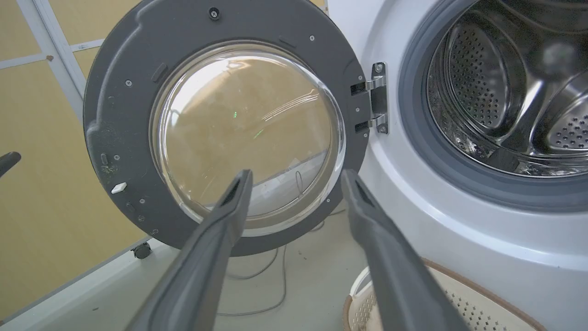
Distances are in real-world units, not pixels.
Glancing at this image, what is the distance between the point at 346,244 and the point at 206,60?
0.68m

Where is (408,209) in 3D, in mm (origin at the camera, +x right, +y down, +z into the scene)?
(252, 98, 486)

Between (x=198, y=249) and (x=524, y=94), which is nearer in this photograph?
(x=198, y=249)

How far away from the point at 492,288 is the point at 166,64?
65.9 cm

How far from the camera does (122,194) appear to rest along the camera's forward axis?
0.34m

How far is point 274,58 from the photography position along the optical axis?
326mm

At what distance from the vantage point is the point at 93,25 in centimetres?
66.1

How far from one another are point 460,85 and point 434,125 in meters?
0.35

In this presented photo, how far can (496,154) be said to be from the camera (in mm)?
588

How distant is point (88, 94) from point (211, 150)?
184 mm

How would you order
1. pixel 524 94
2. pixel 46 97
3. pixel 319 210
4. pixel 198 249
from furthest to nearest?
pixel 46 97 > pixel 524 94 > pixel 319 210 > pixel 198 249

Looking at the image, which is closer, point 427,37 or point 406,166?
point 427,37

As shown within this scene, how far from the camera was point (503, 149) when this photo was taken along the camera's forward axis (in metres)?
0.60

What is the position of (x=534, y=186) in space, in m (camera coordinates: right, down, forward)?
(0.360, 0.033, 0.316)

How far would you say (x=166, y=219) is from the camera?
0.37 meters

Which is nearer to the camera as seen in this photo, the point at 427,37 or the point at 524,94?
the point at 427,37

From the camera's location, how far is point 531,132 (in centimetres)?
55.5

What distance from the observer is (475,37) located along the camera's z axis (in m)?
0.58

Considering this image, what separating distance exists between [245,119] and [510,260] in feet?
1.59

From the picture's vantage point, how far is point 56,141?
66.4 centimetres

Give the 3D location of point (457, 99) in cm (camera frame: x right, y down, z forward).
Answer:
(50.5, -20.1, 67.5)

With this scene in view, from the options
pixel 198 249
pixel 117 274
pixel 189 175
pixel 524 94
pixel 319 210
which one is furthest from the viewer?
pixel 117 274

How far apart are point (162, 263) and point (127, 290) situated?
0.13 m
